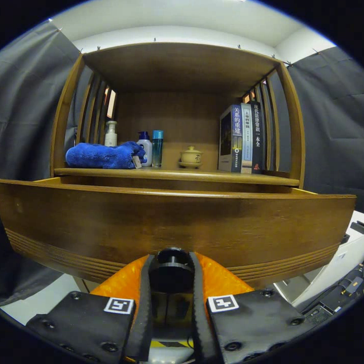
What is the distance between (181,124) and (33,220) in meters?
0.659

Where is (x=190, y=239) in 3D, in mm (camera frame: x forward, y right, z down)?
(155, 9, 65)

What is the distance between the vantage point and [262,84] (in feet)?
1.439

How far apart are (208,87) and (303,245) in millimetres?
709

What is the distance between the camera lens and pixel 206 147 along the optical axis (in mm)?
694

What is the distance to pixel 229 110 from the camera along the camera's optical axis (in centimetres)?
51.4

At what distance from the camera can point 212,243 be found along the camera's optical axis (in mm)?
157

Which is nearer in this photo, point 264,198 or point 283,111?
point 264,198

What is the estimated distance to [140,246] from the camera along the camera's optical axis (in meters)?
0.154

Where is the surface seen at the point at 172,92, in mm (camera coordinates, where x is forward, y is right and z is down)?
(658, -36, -467)

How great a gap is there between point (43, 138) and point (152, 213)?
110.4 cm

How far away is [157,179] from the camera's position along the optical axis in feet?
1.021

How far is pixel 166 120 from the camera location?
67.5cm

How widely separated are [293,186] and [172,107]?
0.596 m

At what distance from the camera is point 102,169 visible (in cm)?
34.2

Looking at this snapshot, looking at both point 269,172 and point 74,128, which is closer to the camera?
point 269,172

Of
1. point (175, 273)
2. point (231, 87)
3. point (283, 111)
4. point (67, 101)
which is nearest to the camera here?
point (175, 273)
